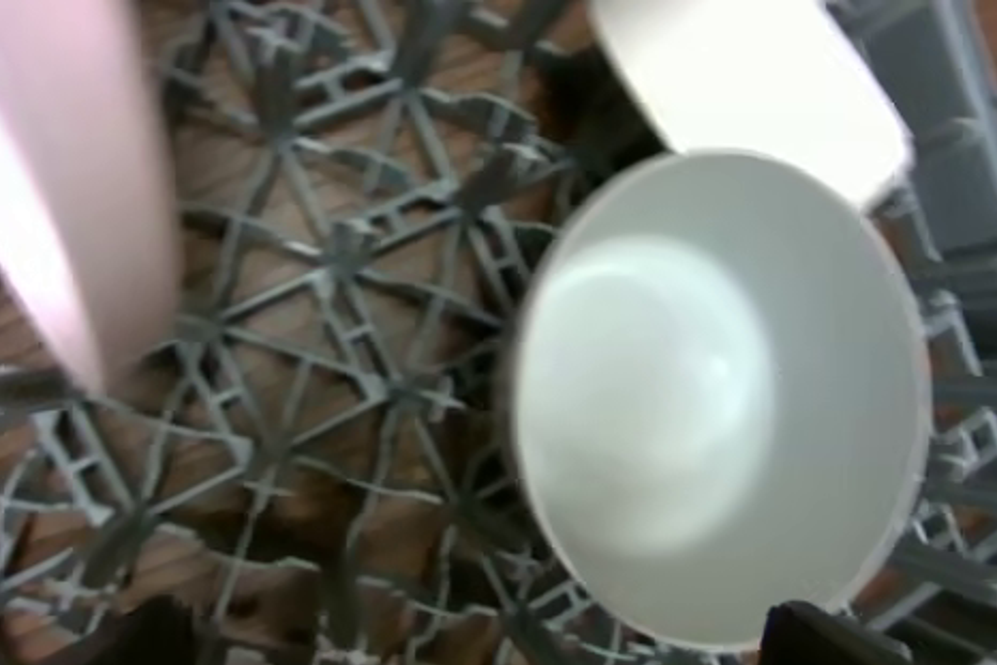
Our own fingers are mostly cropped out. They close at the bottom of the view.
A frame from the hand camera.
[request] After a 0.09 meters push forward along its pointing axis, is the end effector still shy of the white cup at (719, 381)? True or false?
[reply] True.
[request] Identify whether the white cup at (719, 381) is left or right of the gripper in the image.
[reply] Easy: right.
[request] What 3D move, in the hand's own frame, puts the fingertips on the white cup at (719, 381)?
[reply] Go 0.082 meters to the right, 0.027 meters down and 0.145 meters forward.
